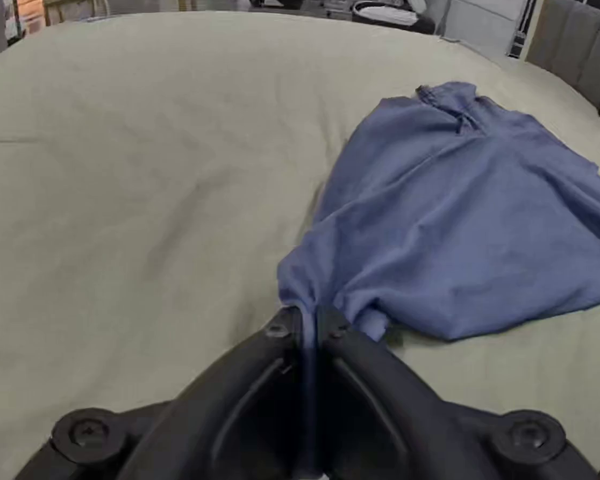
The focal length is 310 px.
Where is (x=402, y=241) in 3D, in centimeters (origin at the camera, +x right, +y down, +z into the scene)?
(6.9, 0.2, 20.0)

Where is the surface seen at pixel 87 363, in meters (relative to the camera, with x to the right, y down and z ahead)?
(-0.124, 0.080, 0.148)

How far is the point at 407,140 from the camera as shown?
0.939ft

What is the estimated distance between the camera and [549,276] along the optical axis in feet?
0.63

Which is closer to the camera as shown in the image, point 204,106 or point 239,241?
point 239,241

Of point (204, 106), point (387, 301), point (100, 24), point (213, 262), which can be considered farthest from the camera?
point (100, 24)

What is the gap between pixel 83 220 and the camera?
21.1 cm

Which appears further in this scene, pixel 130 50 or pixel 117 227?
pixel 130 50

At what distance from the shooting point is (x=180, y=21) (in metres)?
0.65

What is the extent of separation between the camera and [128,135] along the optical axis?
28.7 centimetres

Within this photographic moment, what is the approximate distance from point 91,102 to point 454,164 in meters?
0.46

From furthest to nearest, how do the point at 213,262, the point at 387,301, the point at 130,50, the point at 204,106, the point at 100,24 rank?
the point at 100,24 > the point at 130,50 > the point at 204,106 > the point at 213,262 > the point at 387,301

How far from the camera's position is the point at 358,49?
57.7 centimetres

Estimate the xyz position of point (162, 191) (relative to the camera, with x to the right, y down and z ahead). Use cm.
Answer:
(-11.8, -3.7, 24.2)

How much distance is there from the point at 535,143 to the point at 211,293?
478mm

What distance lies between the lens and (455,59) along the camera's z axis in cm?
66.5

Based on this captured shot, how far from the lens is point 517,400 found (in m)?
0.16

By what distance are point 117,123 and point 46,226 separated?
6.31 inches

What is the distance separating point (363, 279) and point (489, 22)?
10.601ft

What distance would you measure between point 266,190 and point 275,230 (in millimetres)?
44

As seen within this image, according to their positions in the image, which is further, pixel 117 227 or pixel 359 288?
pixel 117 227

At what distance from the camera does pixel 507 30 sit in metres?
1.85

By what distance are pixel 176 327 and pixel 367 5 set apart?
277.5 cm
